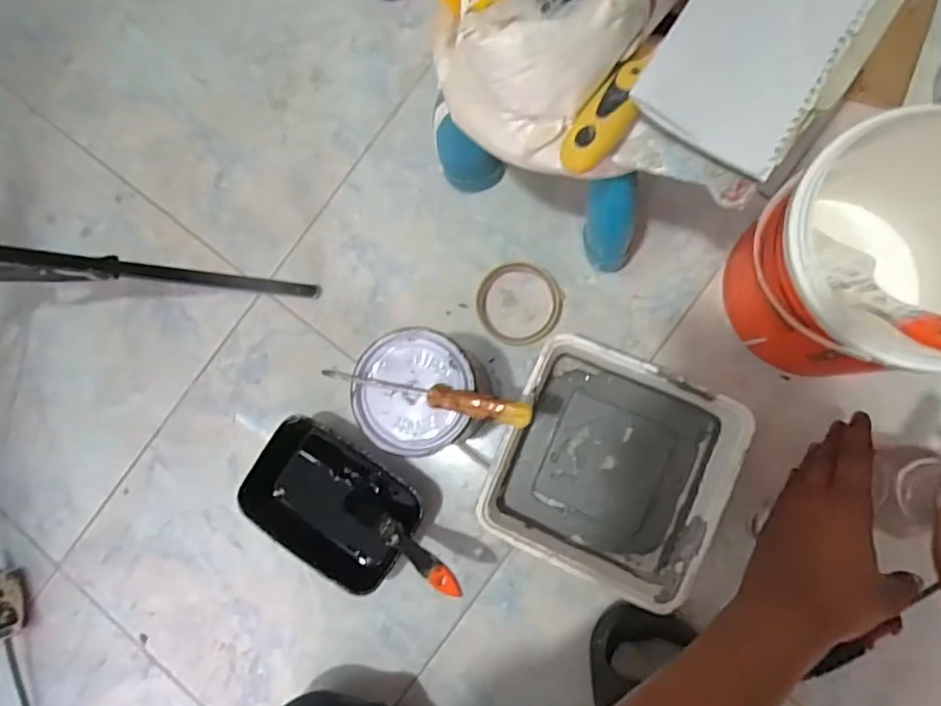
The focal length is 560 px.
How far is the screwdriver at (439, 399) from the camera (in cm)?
46.8
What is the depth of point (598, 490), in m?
0.508
